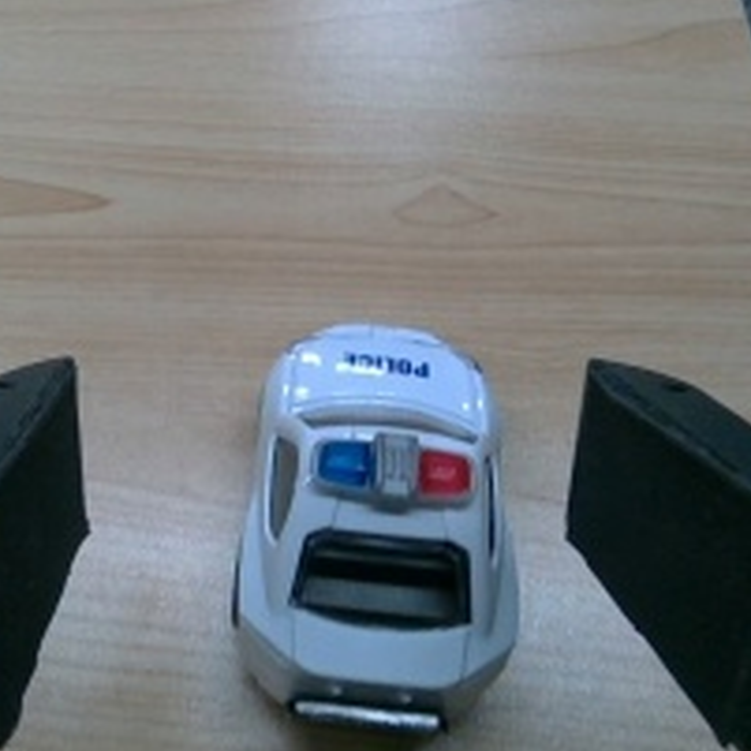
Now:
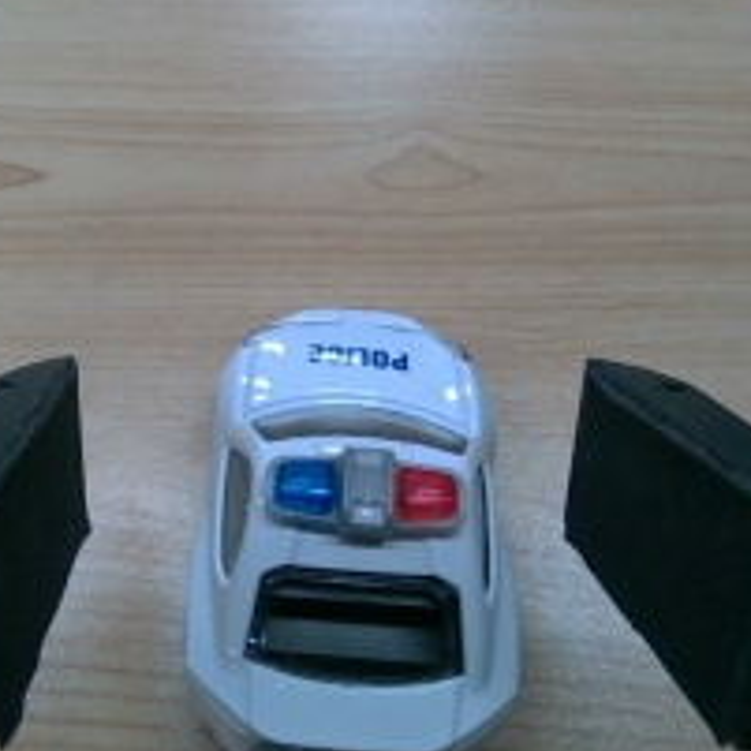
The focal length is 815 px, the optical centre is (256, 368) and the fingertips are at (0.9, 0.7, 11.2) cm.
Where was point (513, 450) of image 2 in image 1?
[516, 452]
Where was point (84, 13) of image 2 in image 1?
[144, 60]
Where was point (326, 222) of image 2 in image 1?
[357, 250]
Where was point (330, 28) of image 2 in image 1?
[362, 80]
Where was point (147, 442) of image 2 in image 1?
[198, 436]
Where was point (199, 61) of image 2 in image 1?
[246, 106]
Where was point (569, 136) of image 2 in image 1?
[572, 182]
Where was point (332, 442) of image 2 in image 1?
[365, 429]
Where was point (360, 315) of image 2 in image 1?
[387, 330]
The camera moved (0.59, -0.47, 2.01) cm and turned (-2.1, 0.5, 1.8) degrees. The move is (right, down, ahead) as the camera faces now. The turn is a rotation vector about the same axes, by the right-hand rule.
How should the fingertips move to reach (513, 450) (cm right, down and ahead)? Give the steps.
In image 1: (516, 452)
Lens distortion: small
With the camera's turn undone = (516, 452) rotated by (2.1, -0.5, -1.8) degrees = (509, 414)
Parallax in y = 414 - 450 = -36 px
Pixels from centre = 414 - 368 = 46 px
Depth = (focal length * move down - pixels from centre * move ahead) / parallax = (815 * (-0.47) - 46 * 2.01) / (-36) = (-383.05 - 92.46) / (-36) = -475.51 / (-36) = 13.2 cm
Right of the camera = (x - centre x) * depth / focal length = (513 - 256) * 13.2 / 815 = 4.2 cm
Down from the camera = (y - centre y) * depth / focal length = (450 - 368) * 13.2 / 815 = 1.3 cm
Offset = (right, down, depth) - fingertips = (4.2, 1.3, 13.2) - (0.9, 0.7, 11.2) = (3.3, 0.6, 2.0) cm
Would the fingertips close on that exact spot? no
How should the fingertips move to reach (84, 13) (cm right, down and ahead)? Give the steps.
In image 1: (144, 60)
Lens distortion: small
With the camera's turn undone = (144, 60) rotated by (2.1, -0.5, -1.8) degrees = (125, 29)
Parallax in x = 125 - 84 = 41 px
Pixels from centre = 125 - 256 = -131 px
Depth = (focal length * move right - pixels from centre * move ahead) / parallax = (815 * 0.59 - (-131) * 2.01) / 41 = (480.85 - (-263.31)) / 41 = 744.16 / 41 = 18.2 cm
Right of the camera = (x - centre x) * depth / focal length = (84 - 256) * 18.2 / 815 = -3.8 cm
Down from the camera = (y - centre y) * depth / focal length = (13 - 368) * 18.2 / 815 = -7.9 cm
Offset = (right, down, depth) - fingertips = (-3.8, -7.9, 18.2) - (0.9, 0.7, 11.2) = (-4.7, -8.6, 7.0) cm
Would the fingertips close on that exact spot? no
